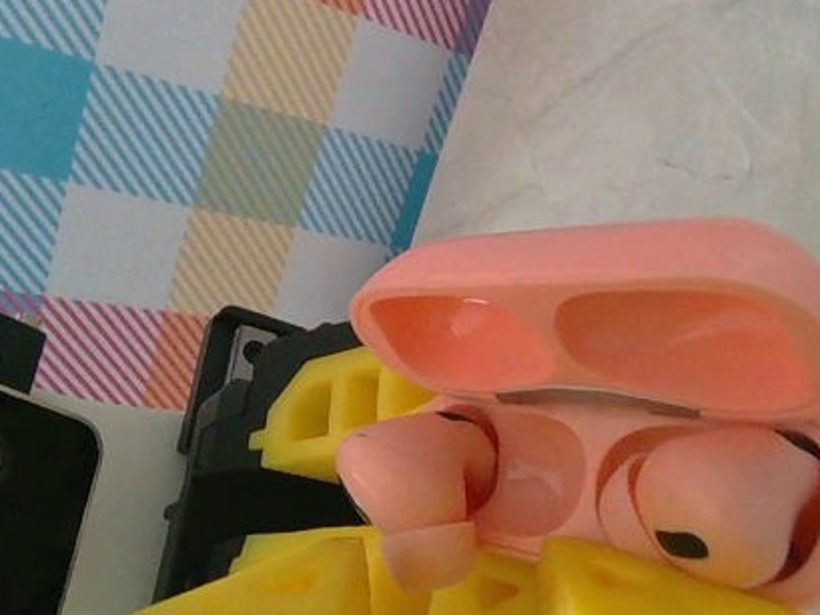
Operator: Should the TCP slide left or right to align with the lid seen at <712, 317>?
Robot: right
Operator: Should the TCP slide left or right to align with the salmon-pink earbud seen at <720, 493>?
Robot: right
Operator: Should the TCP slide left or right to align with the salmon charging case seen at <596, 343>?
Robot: right
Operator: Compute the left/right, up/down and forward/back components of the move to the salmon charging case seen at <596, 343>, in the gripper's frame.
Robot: 1.5 cm to the right, 2.8 cm up, 0.6 cm forward
